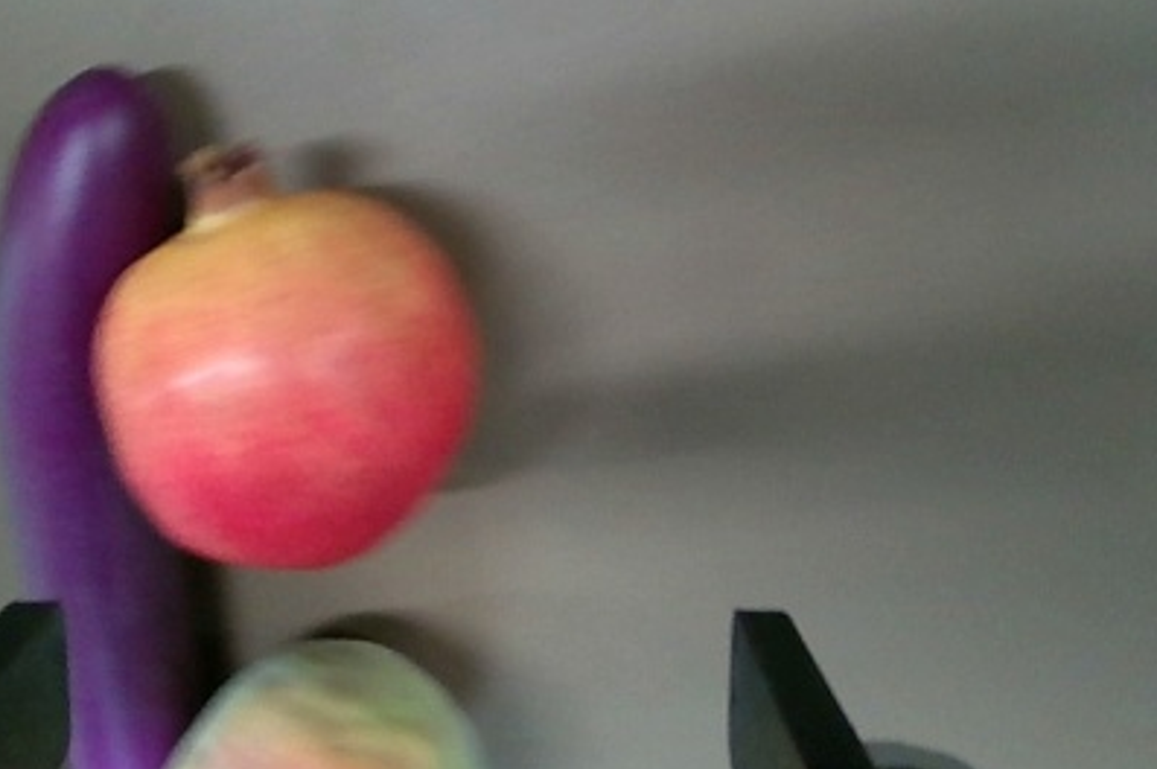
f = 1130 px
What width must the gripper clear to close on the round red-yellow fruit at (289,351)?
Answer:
For the round red-yellow fruit at (289,351), the width is 7 centimeters.
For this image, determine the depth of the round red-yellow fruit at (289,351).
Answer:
The distance between the lens and the round red-yellow fruit at (289,351) is 20 centimeters.
